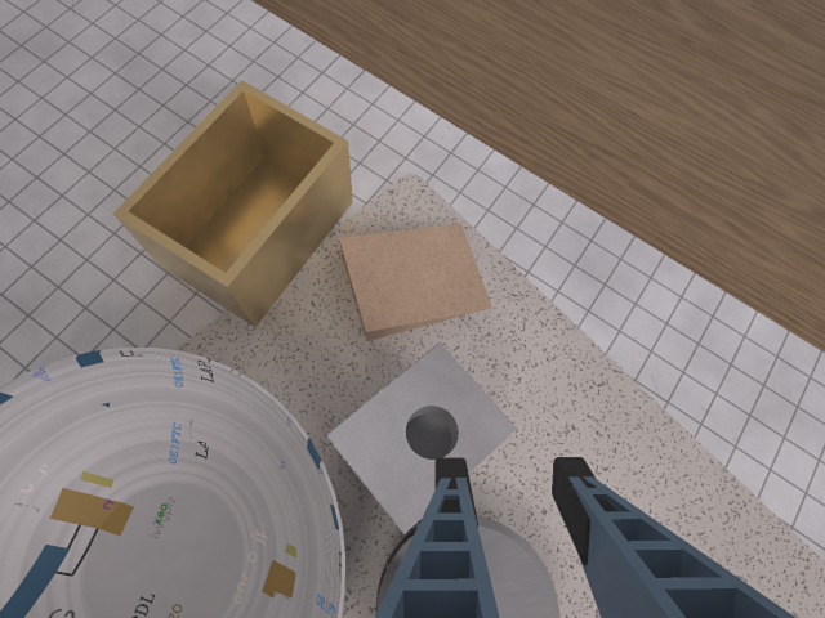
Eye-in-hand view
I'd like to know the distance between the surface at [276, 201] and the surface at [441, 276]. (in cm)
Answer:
11.6
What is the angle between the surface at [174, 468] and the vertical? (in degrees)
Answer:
50
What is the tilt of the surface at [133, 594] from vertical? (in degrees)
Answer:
90
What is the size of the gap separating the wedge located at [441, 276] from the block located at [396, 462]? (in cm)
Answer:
3.1
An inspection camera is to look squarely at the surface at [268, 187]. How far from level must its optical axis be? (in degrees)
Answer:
90
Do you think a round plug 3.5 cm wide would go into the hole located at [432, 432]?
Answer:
no
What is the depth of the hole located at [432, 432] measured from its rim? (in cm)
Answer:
2.3
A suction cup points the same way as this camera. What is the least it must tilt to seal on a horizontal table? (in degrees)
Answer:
20
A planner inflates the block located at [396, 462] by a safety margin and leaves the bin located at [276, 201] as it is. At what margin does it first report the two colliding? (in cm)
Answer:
8.8
